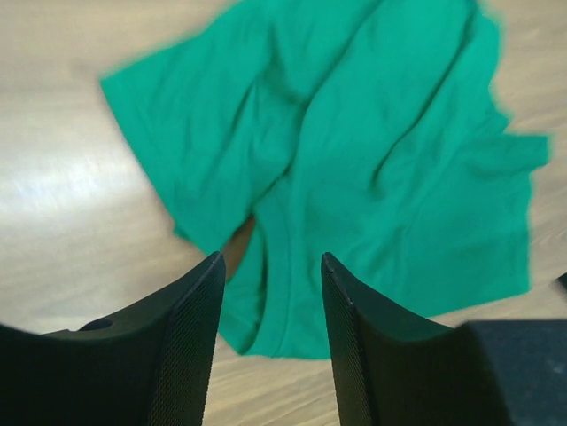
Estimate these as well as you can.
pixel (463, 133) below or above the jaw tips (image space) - Above.
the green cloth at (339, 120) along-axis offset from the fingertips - 156 mm.
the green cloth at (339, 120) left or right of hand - Right.
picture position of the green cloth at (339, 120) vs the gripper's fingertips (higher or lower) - Higher.
